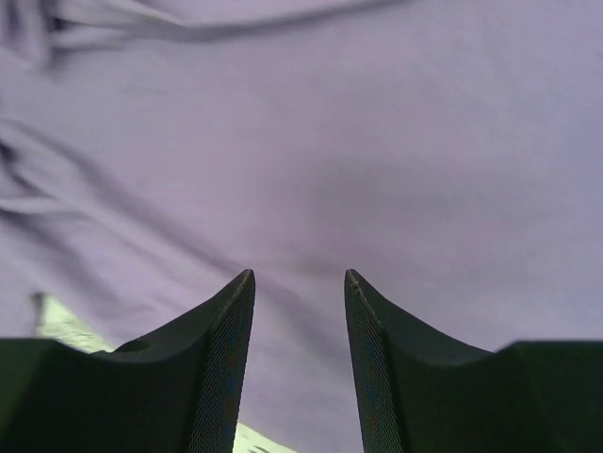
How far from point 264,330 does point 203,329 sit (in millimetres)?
152

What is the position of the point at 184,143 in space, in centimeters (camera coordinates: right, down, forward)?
(-7.2, -5.3, 22.7)

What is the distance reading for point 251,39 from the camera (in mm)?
208

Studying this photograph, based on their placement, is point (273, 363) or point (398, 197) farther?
point (273, 363)

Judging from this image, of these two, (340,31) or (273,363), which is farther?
(273,363)

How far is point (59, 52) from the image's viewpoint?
0.240 m

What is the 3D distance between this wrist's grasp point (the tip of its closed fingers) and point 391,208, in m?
0.079

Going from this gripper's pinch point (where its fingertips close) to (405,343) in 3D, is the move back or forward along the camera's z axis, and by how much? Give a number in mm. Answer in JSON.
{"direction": "back", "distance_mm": 73}

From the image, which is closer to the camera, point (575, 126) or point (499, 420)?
point (499, 420)

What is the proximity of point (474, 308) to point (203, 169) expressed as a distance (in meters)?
0.175

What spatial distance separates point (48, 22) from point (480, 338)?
12.95 inches

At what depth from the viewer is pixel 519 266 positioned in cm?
19.0

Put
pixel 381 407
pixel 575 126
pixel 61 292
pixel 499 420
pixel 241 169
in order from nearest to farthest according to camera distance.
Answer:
pixel 499 420 < pixel 381 407 < pixel 575 126 < pixel 241 169 < pixel 61 292

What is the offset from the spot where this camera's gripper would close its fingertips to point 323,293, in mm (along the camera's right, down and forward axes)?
(14, 18, 70)

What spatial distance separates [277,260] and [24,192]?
0.641 feet

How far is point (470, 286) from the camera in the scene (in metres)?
0.198

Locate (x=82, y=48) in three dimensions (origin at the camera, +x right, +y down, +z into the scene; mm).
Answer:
(-141, -117, 235)

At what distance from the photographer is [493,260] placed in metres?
0.193

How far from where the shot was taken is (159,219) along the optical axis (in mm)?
239

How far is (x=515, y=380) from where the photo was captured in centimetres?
3.5

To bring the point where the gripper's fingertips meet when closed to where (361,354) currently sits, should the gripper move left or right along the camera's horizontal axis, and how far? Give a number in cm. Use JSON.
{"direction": "right", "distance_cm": 1.8}

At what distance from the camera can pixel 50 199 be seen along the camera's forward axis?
10.21 inches

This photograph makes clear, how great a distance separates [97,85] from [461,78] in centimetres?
21.9

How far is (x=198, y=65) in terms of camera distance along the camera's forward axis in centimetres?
21.8

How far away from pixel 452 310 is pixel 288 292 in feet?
0.307

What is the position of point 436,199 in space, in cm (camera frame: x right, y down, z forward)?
(7.1, -1.6, 19.5)

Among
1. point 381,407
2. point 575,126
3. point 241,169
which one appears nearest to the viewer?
point 381,407
